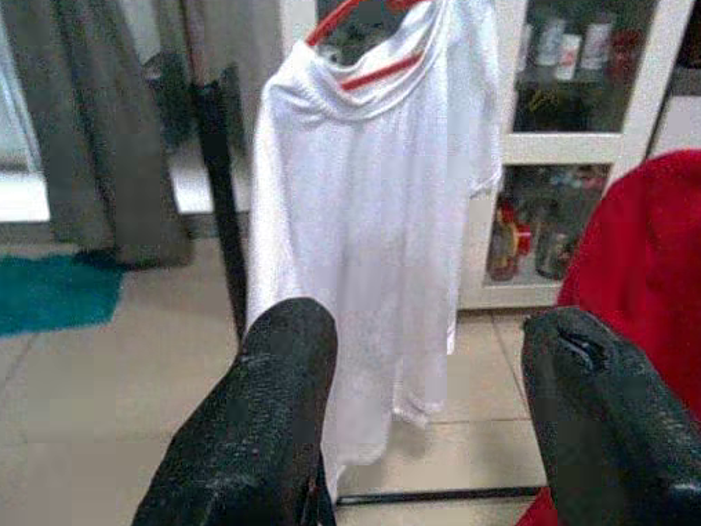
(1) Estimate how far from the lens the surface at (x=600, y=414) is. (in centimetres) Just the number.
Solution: 6.7
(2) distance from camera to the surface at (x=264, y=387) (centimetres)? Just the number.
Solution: 7.1
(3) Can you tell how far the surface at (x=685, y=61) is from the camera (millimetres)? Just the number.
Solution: 1064
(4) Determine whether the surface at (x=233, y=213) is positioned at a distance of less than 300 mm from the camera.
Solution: No
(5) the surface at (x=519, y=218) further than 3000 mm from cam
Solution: No
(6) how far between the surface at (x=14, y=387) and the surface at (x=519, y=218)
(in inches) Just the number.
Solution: 44.0
